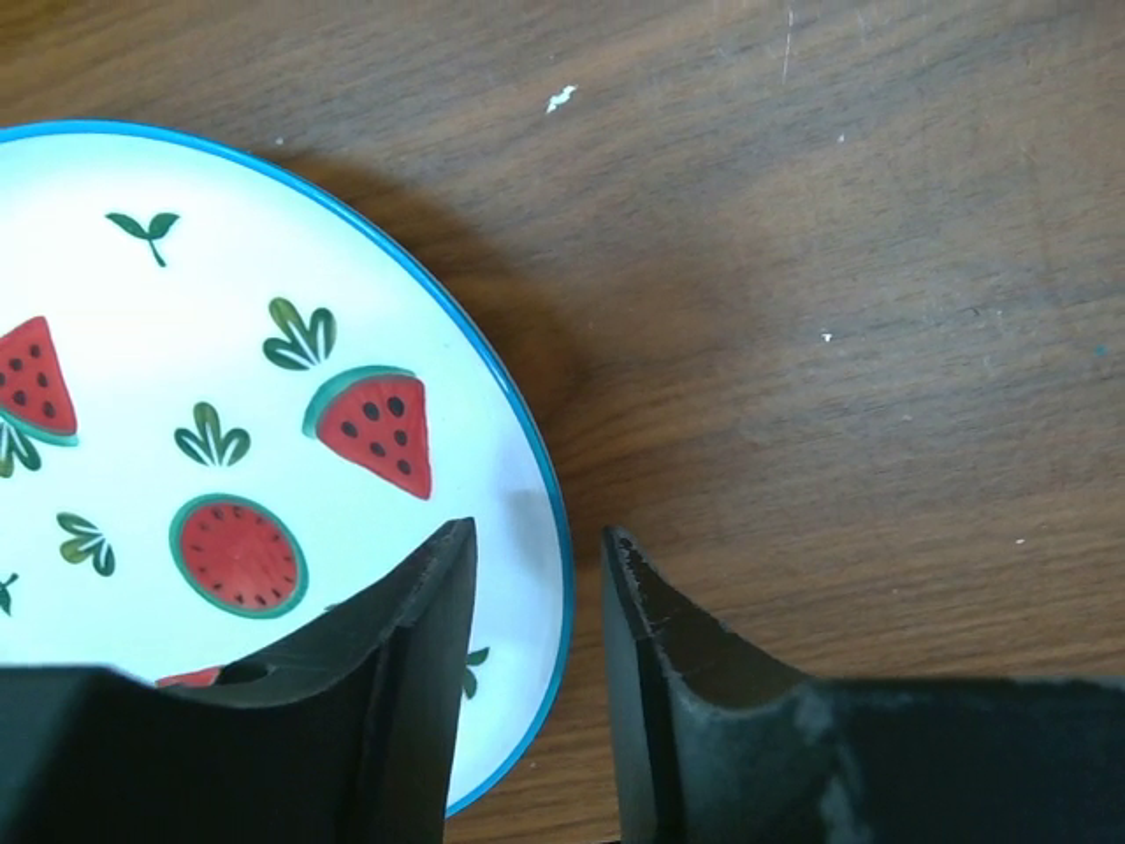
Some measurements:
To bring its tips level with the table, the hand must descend two inches.
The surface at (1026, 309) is zero inches above the table.
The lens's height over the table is seven inches.
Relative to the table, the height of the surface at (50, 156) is one inch.
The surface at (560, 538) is one inch above the table.
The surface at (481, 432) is one inch above the table.
